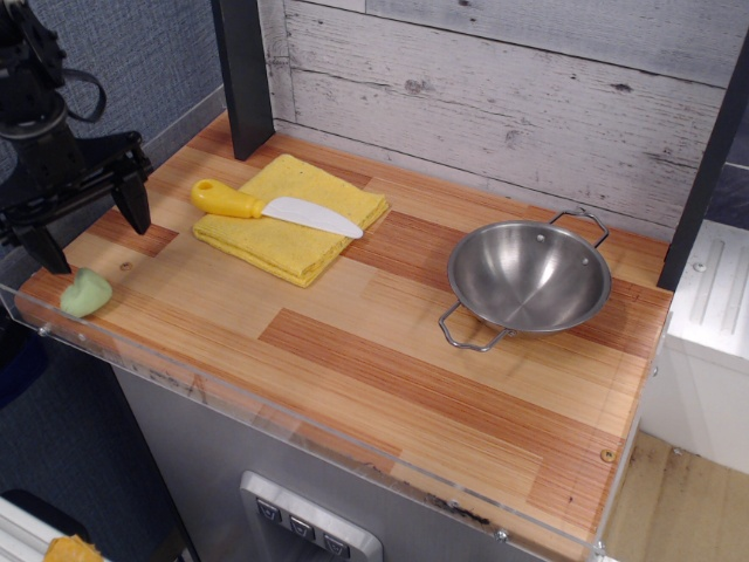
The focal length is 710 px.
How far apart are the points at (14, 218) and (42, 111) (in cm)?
7.5
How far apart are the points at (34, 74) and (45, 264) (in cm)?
12.6
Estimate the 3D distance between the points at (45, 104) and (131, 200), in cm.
8.9
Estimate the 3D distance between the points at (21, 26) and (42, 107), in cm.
4.7
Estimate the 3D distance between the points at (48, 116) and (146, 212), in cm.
9.9
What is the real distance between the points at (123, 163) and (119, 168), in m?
0.004
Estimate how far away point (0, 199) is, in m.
0.41
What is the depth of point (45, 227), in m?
0.42
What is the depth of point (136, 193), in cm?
44.7
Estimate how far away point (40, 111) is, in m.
0.37
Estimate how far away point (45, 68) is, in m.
0.36
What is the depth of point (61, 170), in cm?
40.6
